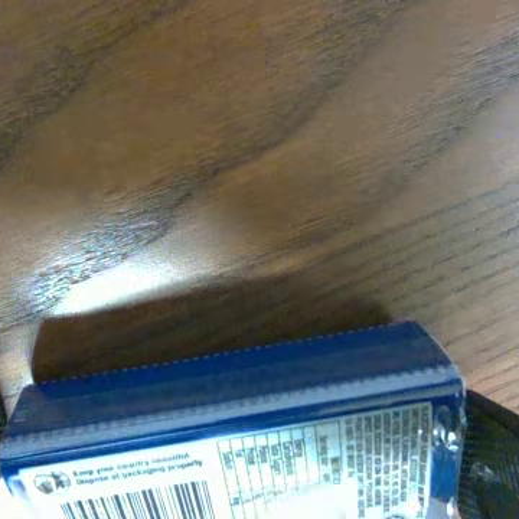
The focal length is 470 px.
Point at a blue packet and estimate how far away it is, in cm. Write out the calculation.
Position in the image: (303, 427)
Opposite edges: (10, 420), (463, 420)
Size in pixels = 463 - 10 = 453 px
Physical size ≈ 7.8 cm
Distance from the camera = focal length × physical size / size in pixels = 470 × 7.8 / 453 = 8.1 cm
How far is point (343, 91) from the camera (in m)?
0.073
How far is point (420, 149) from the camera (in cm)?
7.8
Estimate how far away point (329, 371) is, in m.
0.081
